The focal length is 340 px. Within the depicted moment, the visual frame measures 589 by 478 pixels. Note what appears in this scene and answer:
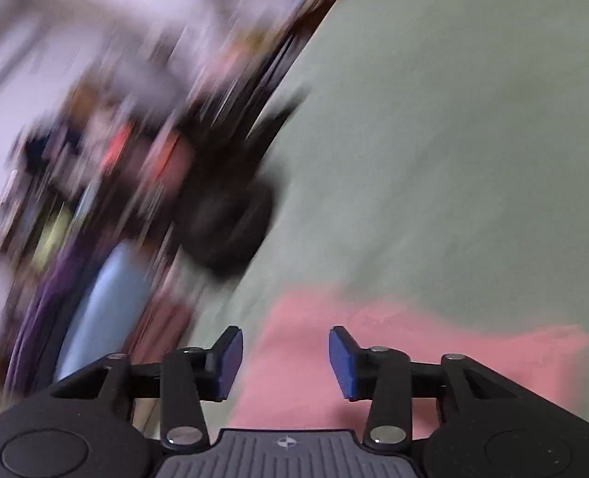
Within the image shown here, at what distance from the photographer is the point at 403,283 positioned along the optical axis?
246 mm

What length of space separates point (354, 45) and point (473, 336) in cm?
64.1

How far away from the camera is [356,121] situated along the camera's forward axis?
43.8 centimetres

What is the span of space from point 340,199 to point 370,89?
210 mm

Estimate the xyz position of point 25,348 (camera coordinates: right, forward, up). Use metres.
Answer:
(-0.344, 0.328, -0.136)

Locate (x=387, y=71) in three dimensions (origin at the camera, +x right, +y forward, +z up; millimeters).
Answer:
(137, 458, 250)

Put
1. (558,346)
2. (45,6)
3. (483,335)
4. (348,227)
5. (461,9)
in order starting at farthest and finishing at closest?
1. (45,6)
2. (461,9)
3. (348,227)
4. (483,335)
5. (558,346)

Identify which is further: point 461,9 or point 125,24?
point 125,24

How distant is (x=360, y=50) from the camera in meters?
0.58

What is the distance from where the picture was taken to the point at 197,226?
480 millimetres

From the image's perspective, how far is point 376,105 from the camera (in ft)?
1.38

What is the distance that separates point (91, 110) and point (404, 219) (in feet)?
8.39

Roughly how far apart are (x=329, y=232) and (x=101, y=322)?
292mm

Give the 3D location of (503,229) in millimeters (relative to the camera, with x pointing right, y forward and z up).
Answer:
(142, 205, 8)

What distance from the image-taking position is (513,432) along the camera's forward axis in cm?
5.1

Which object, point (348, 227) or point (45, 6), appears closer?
point (348, 227)

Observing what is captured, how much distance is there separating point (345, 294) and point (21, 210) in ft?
8.68

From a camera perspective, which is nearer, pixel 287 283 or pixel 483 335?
pixel 483 335

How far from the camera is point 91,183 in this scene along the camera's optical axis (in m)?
2.03

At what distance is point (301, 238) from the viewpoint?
1.231ft

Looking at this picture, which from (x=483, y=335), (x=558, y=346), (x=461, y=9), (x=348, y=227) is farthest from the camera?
(x=461, y=9)

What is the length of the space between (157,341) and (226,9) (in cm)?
213.9

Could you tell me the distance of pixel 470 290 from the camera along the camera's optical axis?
0.20m
